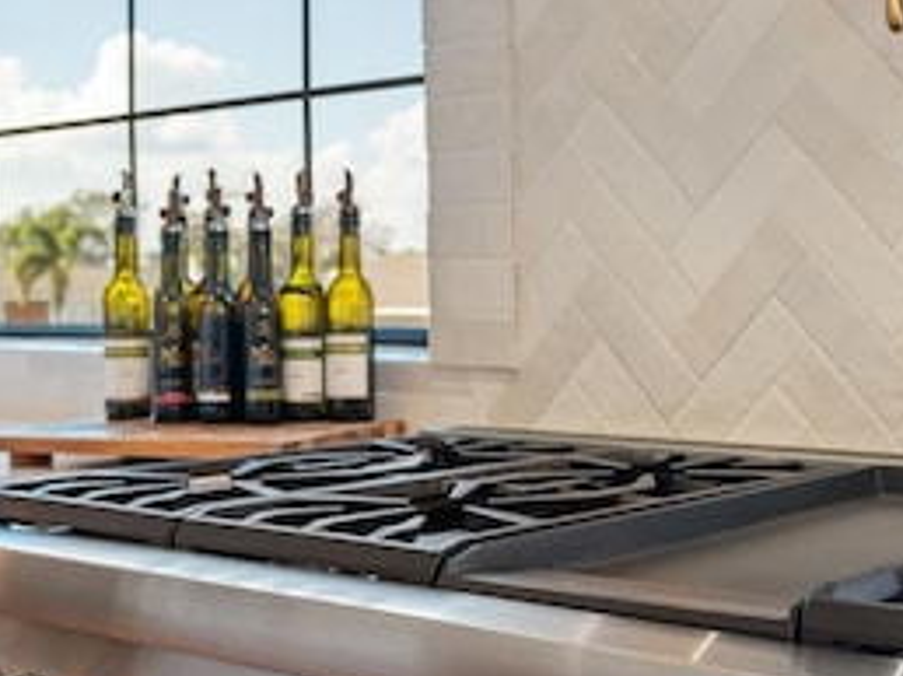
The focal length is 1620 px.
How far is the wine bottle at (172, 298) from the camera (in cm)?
194.0
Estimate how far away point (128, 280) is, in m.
2.072
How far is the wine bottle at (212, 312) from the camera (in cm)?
193.7
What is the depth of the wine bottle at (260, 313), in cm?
189.5
